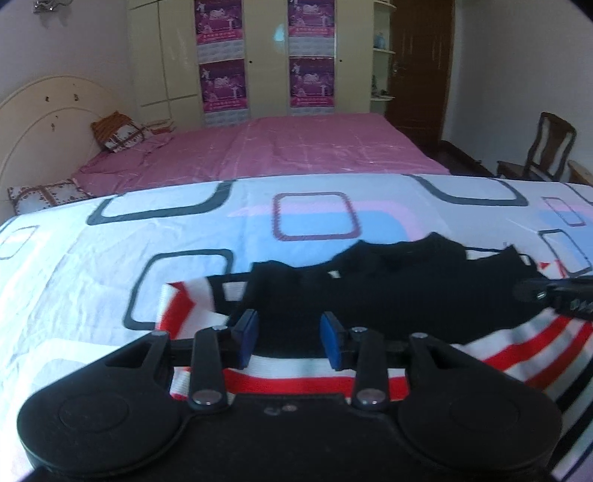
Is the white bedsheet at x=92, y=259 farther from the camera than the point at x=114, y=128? no
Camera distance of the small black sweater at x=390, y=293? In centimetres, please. 24.0 centimetres or so.
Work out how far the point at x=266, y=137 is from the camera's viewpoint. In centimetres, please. About 132.1 centimetres.
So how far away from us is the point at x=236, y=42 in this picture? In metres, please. Around 1.767 metres.
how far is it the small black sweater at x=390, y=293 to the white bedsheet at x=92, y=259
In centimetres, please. I'd say 34.9 centimetres.
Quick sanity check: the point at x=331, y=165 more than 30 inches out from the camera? yes
